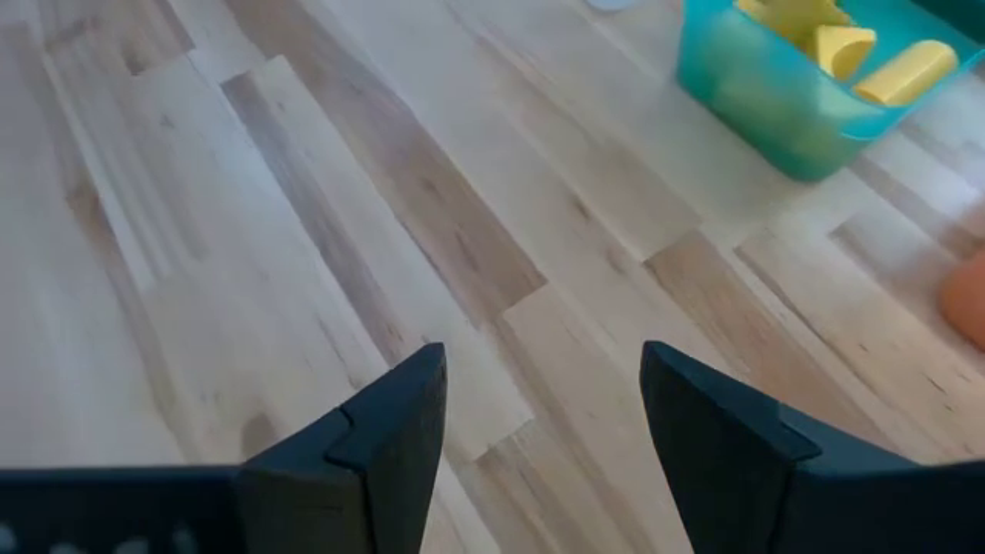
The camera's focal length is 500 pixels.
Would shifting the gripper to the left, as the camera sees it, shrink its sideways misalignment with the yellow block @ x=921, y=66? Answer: No.
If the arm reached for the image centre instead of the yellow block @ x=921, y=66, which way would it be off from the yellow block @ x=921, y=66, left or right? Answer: Left.
